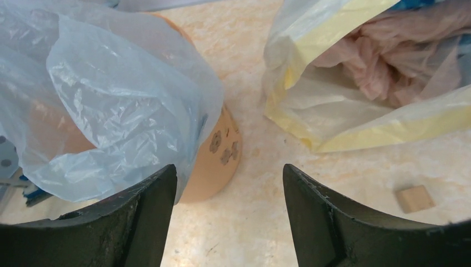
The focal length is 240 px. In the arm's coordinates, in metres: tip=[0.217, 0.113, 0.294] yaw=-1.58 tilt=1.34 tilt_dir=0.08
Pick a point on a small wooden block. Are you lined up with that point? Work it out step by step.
Small wooden block: at (414, 198)
Where the gripper would land if it went straight down: (288, 220)
Error right in the image ~ 0.177 m
Error up in the image ~ 0.019 m
Image right, in the arm's axes = (cos(yaw), sin(yaw)) = (cos(-1.58), sin(-1.58)) = (-0.009, -1.000)
Image up, in the arm's axes = (-sin(yaw), cos(yaw)) = (1.000, -0.009)
Move = error right * image right + error up * image up = 0.177 * (-0.009, -1.000) + 0.019 * (1.000, -0.009) = (0.017, -0.177) m
Goal = tip + move = (0.217, 0.113) + (0.017, -0.177) = (0.234, -0.064) m
Length of the move = sqrt(0.017**2 + (-0.177)**2) = 0.178 m
Lined up (within 0.02 m)? 0.178 >= 0.02, so no
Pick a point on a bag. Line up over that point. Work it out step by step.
Bag: at (111, 97)
Where the gripper would land if it went straight down: (288, 220)
Error right in the image ~ -0.084 m
Error up in the image ~ 0.055 m
Image right, in the arm's axes = (cos(yaw), sin(yaw)) = (cos(-1.58), sin(-1.58)) = (-0.009, -1.000)
Image up, in the arm's axes = (-sin(yaw), cos(yaw)) = (1.000, -0.009)
Move = error right * image right + error up * image up = -0.084 * (-0.009, -1.000) + 0.055 * (1.000, -0.009) = (0.056, 0.084) m
Goal = tip + move = (0.217, 0.113) + (0.056, 0.084) = (0.273, 0.197) m
Length of the move = sqrt(0.056**2 + 0.084**2) = 0.101 m
Already lined up (within 0.02 m)? 0.101 >= 0.02, so no
